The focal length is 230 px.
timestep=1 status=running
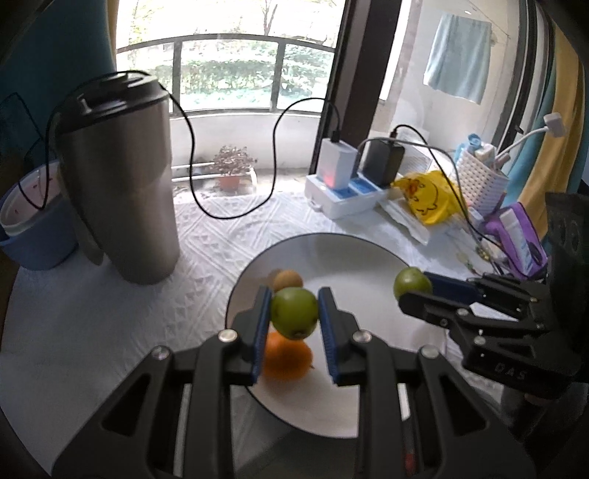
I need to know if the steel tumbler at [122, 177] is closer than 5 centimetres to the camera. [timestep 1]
no
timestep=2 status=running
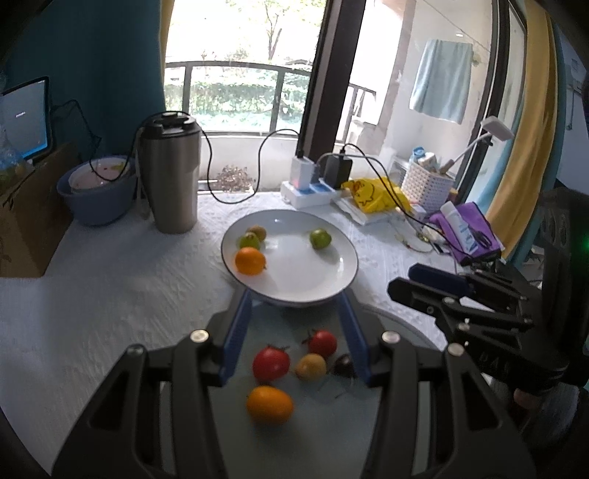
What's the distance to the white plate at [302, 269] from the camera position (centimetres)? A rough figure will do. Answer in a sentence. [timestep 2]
Its depth is about 29 centimetres.
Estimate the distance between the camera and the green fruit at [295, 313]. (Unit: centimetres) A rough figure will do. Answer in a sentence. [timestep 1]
The camera is 10 centimetres from the green fruit at [295, 313].
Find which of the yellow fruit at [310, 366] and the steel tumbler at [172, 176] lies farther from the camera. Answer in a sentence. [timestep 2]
I think the steel tumbler.
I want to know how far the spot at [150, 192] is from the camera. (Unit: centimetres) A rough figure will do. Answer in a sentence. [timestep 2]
That's 26 centimetres.
